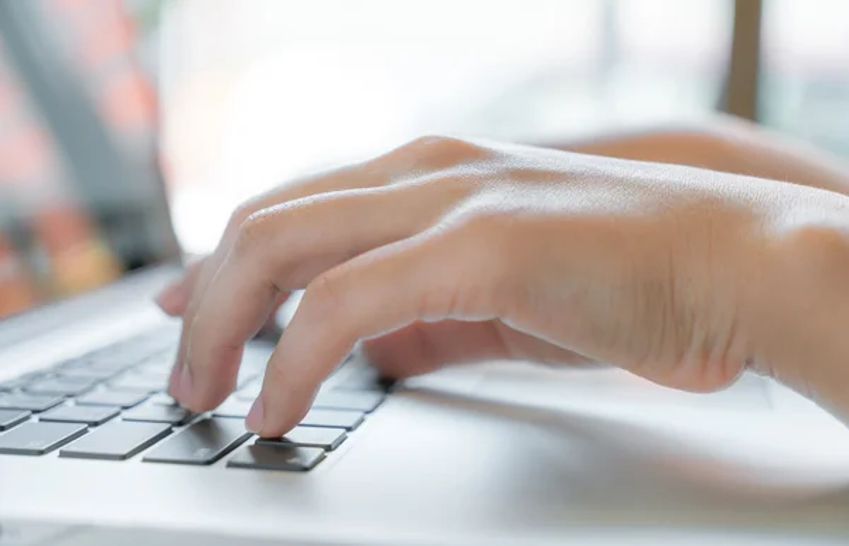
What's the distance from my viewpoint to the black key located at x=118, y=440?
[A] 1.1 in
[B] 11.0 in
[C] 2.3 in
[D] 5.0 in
B
